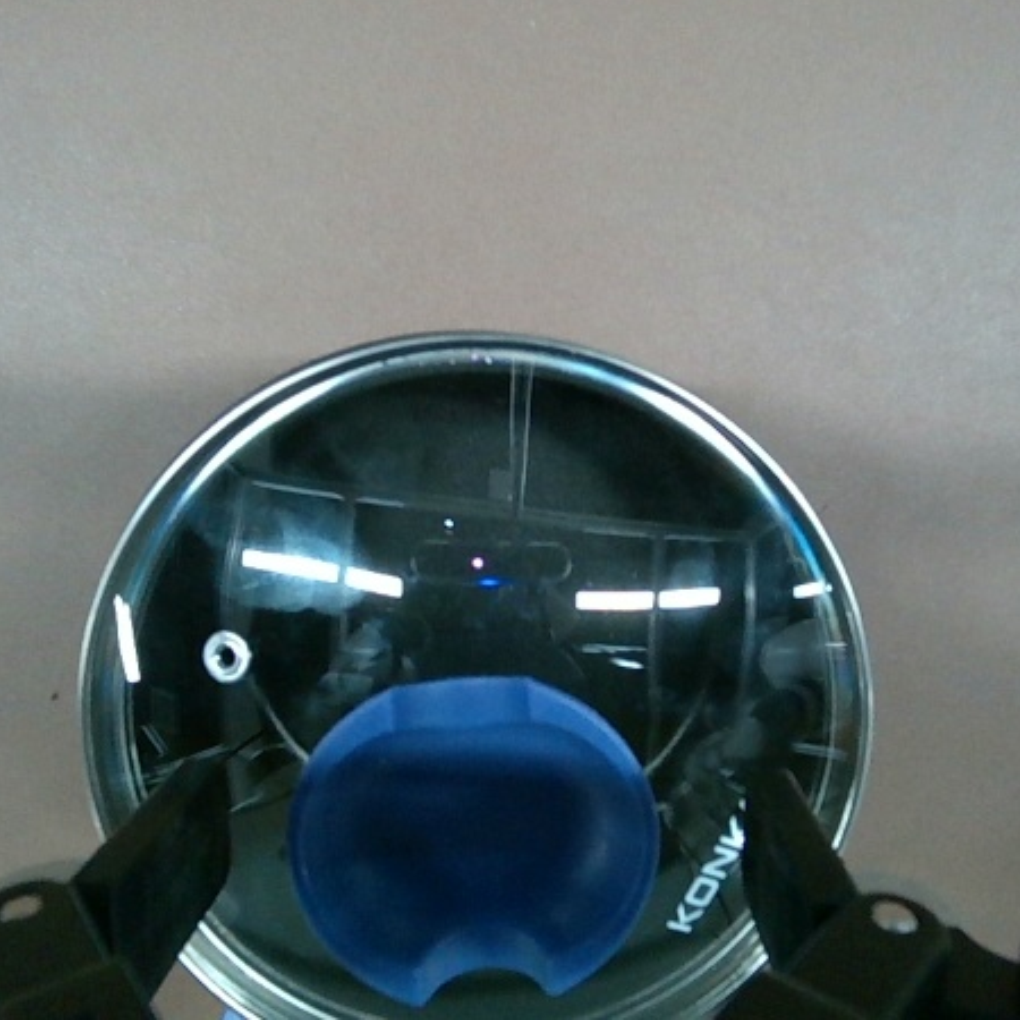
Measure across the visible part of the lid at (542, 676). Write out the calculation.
Actual size ≈ 17.0 cm
Opposite edges: (82, 676), (864, 676)
Apparent size = 864 − 82 = 782 px
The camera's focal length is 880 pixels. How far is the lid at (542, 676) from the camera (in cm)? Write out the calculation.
Depth = focal length × actual size / apparent size = 880 × 17.0 / 782 = 19.1 cm
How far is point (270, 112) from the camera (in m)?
0.254
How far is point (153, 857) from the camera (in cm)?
12.1
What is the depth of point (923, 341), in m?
0.267
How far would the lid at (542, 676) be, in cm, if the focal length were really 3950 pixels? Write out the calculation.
Depth = focal length × actual size / apparent size = 3950 × 17.0 / 782 = 85.9 cm
